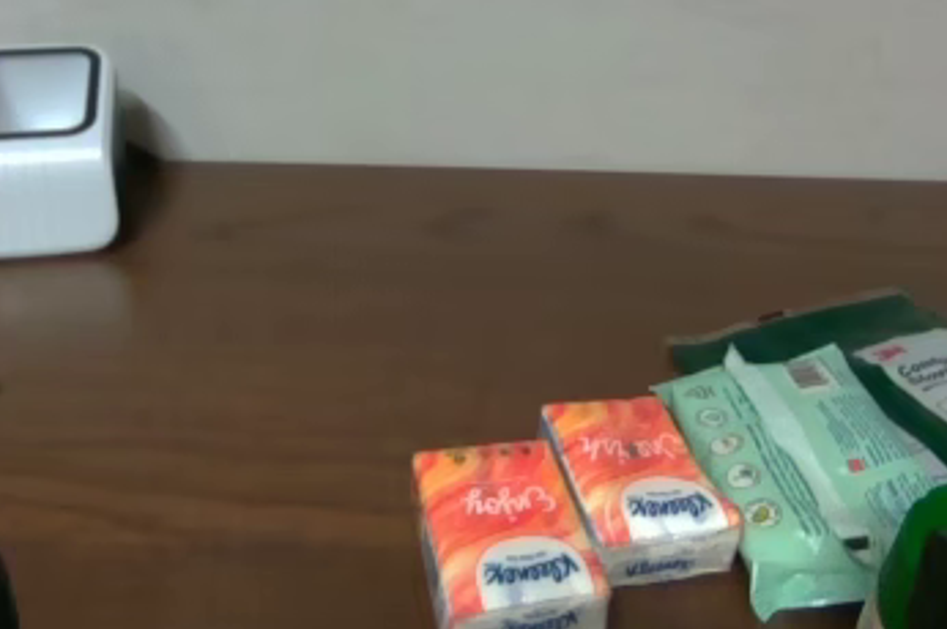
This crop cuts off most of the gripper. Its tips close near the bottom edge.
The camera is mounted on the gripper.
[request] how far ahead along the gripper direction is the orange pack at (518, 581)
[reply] 14.2 cm
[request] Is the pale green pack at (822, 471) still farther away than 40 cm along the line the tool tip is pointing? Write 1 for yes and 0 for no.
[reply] 0
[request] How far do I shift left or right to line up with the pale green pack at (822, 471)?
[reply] right: 13.6 cm
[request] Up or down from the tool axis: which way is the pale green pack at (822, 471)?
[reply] down
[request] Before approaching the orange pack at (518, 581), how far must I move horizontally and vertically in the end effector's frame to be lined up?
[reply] right: 2.2 cm / down: 12.5 cm
